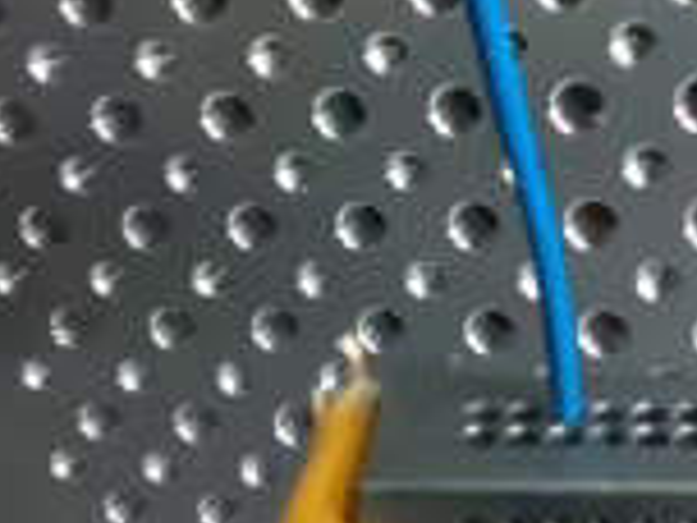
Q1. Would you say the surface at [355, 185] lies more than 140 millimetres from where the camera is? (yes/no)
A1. Yes

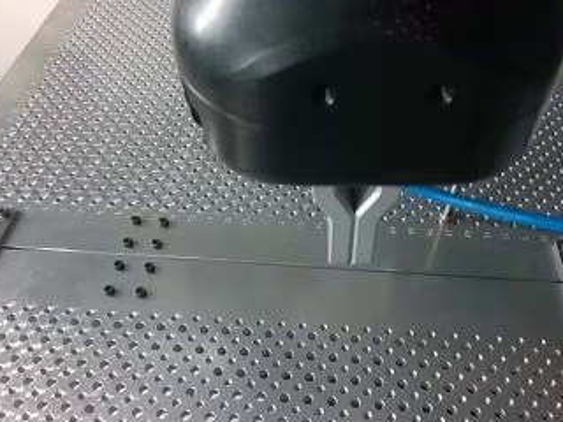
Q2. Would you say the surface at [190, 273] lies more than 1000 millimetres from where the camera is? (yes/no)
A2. No

